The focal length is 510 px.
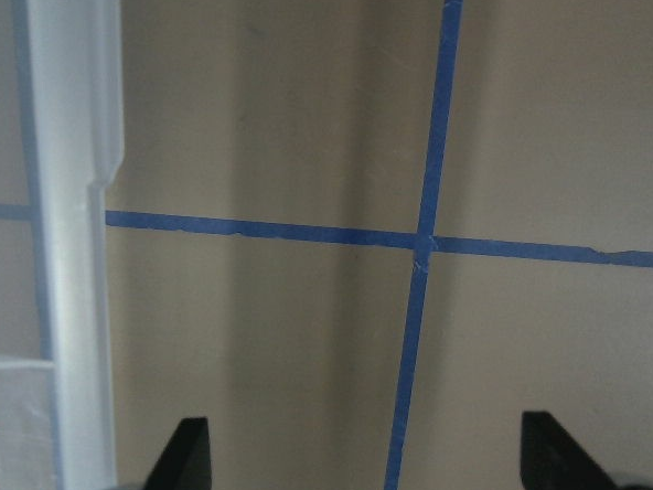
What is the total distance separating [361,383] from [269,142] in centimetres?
16.9

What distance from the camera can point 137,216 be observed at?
31.3 centimetres

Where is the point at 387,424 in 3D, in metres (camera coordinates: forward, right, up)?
(0.353, 0.042, -0.123)

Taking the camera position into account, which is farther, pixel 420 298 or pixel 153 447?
pixel 153 447

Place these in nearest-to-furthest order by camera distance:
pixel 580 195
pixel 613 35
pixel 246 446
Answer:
1. pixel 613 35
2. pixel 580 195
3. pixel 246 446

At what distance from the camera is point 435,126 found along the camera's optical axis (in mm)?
294

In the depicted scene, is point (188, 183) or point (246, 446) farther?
point (246, 446)

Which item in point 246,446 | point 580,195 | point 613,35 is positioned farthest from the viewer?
point 246,446

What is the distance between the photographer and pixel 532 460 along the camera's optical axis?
5.47 inches

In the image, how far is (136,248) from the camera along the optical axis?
32.0 cm

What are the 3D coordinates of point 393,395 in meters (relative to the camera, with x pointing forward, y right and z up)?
(0.346, 0.045, -0.101)

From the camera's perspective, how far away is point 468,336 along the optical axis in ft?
1.091

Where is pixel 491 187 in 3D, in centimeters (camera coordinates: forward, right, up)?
(30.4, 9.8, 3.4)

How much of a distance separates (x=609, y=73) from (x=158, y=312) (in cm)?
30.4

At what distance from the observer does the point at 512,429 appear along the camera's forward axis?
1.156 feet

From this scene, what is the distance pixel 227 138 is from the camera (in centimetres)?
29.9

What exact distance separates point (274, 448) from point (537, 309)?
20.2 centimetres

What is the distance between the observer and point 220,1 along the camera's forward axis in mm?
277

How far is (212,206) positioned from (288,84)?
0.281ft

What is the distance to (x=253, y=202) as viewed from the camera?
0.310 meters

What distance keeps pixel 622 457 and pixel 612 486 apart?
301 mm

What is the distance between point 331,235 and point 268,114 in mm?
81
